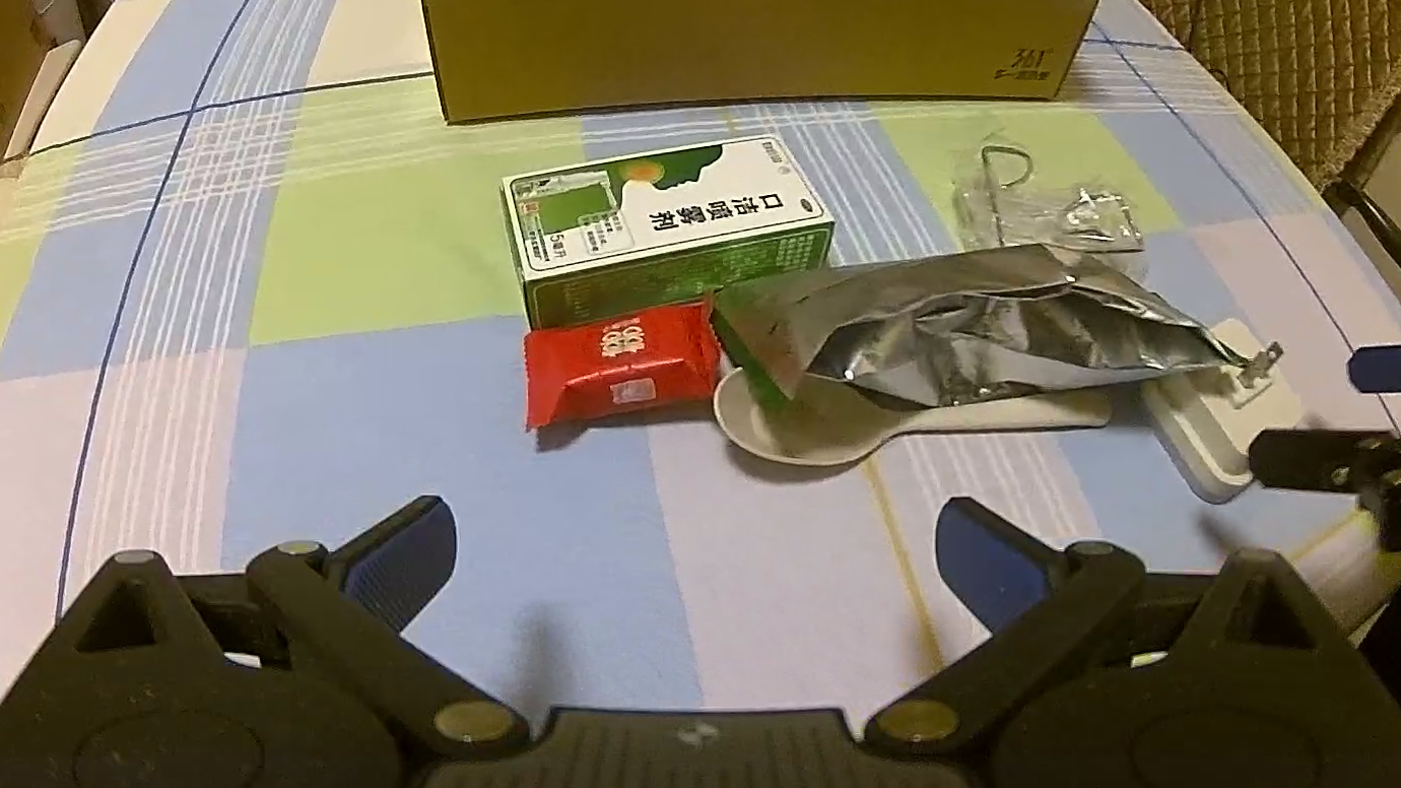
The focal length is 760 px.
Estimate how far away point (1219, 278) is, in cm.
31.2
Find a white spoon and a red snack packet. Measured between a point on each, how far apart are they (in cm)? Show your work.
White spoon: at (827, 429), depth ≈ 23.6 cm
Red snack packet: at (659, 355), depth ≈ 22.8 cm
Difference across the image ≈ 5.8 cm
Depth difference = 23.6 - 22.8 = 0.8 cm
Total distance = √(difference across the image² + depth difference²) = √(5.8² + 0.8²) = 5.9 cm
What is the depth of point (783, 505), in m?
0.230
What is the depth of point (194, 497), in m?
0.209
